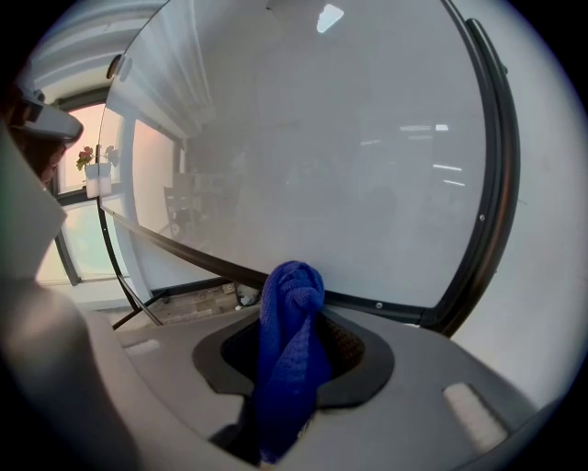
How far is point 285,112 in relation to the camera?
0.246 feet

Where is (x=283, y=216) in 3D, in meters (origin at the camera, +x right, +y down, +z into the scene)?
(-0.008, -0.012, 0.098)

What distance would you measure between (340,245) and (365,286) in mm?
41

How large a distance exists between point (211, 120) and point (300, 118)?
0.258 feet

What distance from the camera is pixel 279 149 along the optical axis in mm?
84

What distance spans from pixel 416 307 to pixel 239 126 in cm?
20.5

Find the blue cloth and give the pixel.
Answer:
(289, 359)

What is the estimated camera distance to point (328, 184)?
8.4 centimetres

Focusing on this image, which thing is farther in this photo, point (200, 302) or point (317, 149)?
point (200, 302)

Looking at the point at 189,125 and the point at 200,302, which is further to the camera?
the point at 200,302

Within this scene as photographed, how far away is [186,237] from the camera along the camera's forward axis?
138 mm

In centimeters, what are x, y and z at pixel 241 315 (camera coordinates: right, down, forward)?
(-3.4, 5.2, 7.8)

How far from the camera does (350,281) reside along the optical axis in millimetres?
100

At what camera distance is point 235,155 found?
0.304 feet

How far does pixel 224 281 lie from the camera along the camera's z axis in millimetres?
1155

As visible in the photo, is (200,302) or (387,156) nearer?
(387,156)

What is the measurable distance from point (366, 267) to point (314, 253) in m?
0.039

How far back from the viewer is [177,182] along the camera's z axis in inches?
4.61
